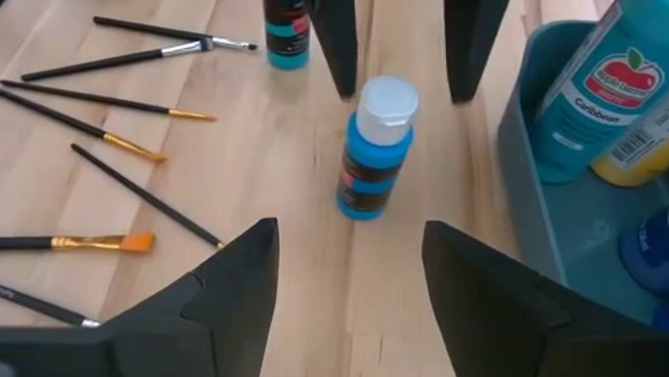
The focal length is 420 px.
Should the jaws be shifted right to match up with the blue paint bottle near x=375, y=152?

yes

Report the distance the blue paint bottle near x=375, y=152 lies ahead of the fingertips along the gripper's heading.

about 4.0 in

